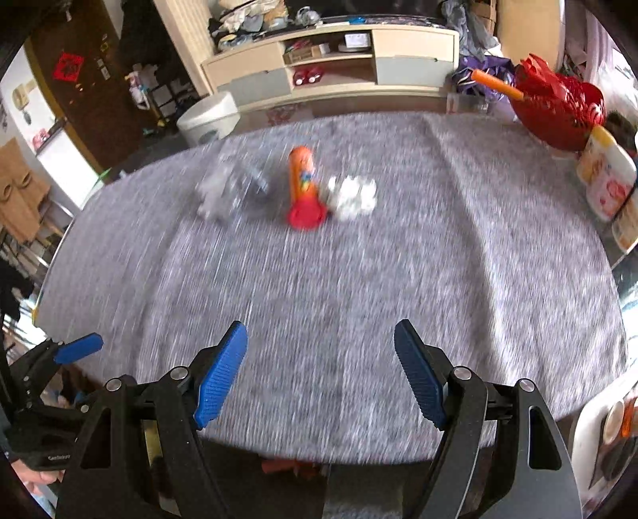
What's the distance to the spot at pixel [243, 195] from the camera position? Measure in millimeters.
Its depth is about 219mm.

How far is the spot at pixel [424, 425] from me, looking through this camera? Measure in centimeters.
Estimated at 12.1cm.

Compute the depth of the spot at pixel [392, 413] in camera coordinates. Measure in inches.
The camera is 5.1in from the spot at pixel [392, 413].

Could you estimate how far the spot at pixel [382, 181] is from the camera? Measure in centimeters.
23.4cm or so.

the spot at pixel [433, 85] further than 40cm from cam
yep

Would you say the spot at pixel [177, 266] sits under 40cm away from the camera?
yep

